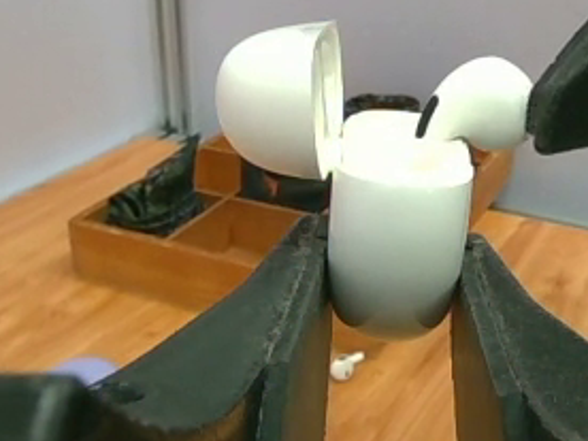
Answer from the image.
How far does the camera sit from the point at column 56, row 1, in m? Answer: 0.851
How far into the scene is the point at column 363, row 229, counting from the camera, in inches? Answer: 4.5
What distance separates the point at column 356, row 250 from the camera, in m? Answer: 0.116
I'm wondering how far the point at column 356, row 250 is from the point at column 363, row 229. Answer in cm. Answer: 0.4
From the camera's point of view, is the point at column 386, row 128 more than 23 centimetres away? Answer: no
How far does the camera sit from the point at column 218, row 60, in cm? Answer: 98.5
